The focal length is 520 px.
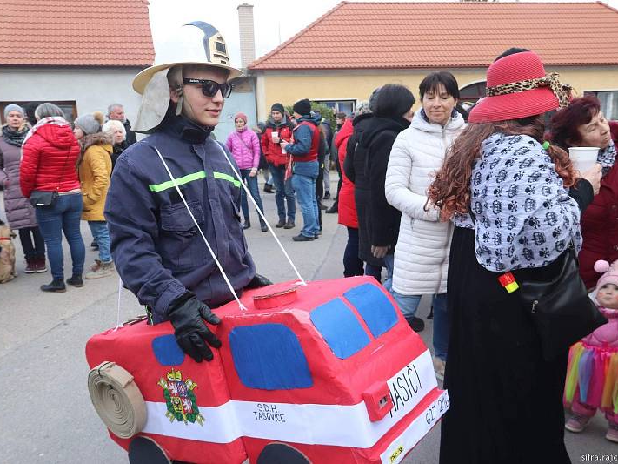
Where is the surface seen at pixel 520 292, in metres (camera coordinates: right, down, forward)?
(0.82, 0.23, 2.04)

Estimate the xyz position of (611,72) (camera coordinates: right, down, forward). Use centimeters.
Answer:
(1119, -589, 1951)

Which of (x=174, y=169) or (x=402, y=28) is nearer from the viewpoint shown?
(x=174, y=169)

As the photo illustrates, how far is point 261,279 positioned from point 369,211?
1.78 m

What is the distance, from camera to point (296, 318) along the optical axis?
1.59 m

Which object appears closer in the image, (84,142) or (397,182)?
(397,182)

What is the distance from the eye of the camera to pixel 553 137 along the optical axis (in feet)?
9.56

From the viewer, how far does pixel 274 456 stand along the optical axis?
1.74 meters

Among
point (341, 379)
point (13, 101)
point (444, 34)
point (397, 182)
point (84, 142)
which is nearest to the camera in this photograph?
point (341, 379)

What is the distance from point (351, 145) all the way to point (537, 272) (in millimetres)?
2644

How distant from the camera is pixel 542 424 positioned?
2244 millimetres

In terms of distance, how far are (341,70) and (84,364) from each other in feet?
52.1

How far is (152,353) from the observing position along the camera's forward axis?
192cm

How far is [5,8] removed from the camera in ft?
56.9

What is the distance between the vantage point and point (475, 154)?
208 cm

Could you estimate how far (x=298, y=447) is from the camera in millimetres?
1703

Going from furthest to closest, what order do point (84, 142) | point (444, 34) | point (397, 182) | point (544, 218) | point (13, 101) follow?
1. point (444, 34)
2. point (13, 101)
3. point (84, 142)
4. point (397, 182)
5. point (544, 218)

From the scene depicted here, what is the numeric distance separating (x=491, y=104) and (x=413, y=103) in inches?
73.8

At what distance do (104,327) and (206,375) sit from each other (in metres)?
3.40

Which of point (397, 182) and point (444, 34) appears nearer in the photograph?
point (397, 182)

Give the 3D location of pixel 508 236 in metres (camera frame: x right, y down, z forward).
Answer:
(0.74, 0.02, 1.96)

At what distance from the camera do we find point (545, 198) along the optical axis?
1895mm

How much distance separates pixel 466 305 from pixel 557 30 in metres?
21.9
